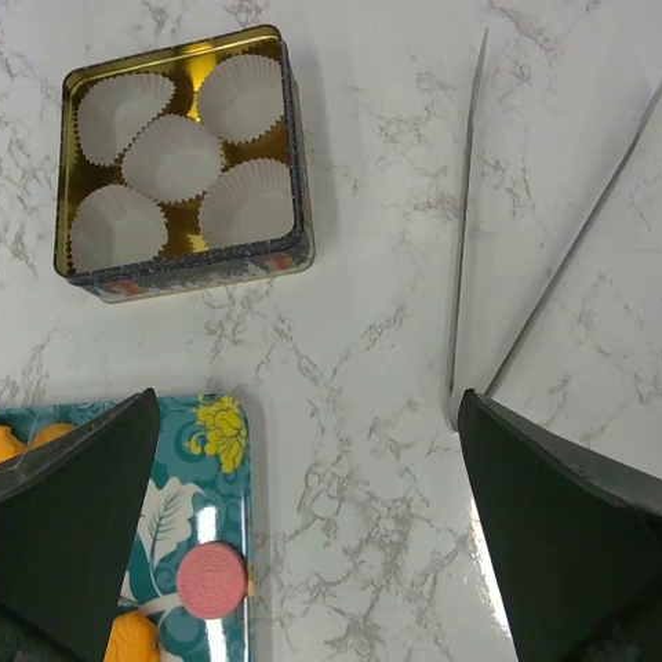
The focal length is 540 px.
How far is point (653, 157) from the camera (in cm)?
35.5
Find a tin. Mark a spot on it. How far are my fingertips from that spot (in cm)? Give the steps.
Where the fingertips would meet: pixel (304, 407), depth: about 14.9 cm
Tin: pixel (191, 262), depth: about 34.7 cm
Forward = object depth - fingertip depth = 34.7 - 14.9 = 19.8 cm
Right of the fingertips: about -7.6 cm
Down from the fingertips: about -6.5 cm
Distance = sqrt(forward^2 + right^2 + down^2) = sqrt(19.8^2 + (-7.6)^2 + (-6.5)^2) = 22.2 cm
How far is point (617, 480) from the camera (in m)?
0.086
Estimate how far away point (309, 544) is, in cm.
33.5
